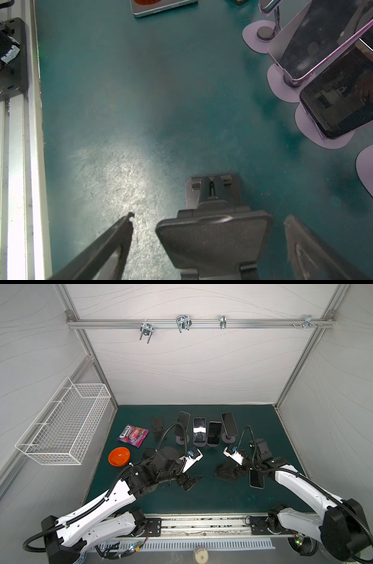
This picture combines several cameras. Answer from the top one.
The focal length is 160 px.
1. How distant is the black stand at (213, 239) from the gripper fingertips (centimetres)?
approx. 1.2 cm
